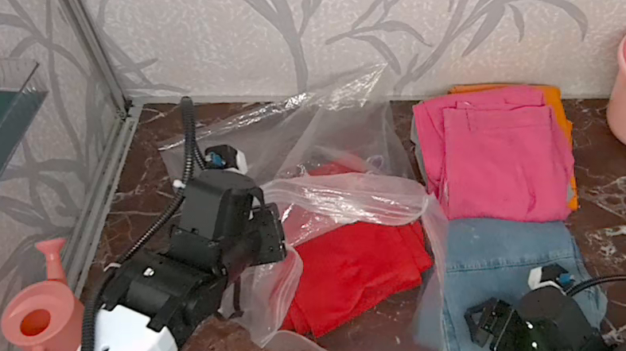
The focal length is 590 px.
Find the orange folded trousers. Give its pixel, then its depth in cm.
(559, 113), 115.2 cm
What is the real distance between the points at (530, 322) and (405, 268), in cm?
26.7
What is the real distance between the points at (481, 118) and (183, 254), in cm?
64.4
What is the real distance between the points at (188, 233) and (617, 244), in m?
0.757
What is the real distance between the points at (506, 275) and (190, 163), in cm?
54.7
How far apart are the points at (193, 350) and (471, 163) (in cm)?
54.4
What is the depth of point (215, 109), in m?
1.220
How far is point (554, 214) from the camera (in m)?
1.010
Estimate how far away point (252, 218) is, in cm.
68.1
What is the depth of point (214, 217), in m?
0.551
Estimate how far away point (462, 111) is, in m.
1.062
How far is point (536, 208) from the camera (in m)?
0.994
